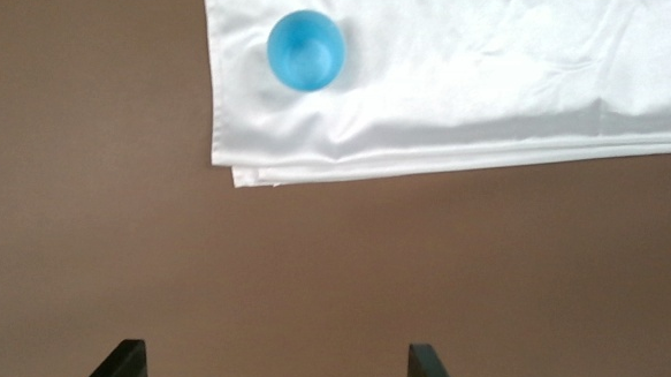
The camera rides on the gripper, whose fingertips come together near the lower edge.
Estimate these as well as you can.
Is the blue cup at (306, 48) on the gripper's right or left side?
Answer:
Right.
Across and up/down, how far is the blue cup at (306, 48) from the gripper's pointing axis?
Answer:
1 cm to the right, 19 cm up.
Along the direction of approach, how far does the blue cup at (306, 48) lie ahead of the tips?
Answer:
31 cm.
